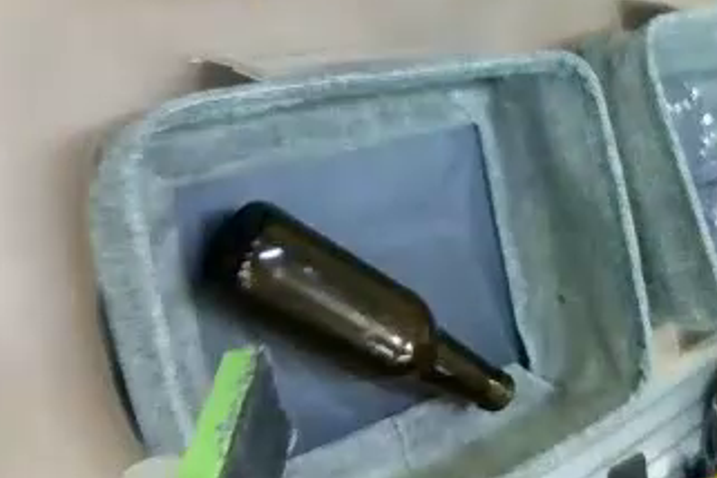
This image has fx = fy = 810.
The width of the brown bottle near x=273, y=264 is 0.048 m.
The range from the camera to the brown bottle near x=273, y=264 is 0.368 m.
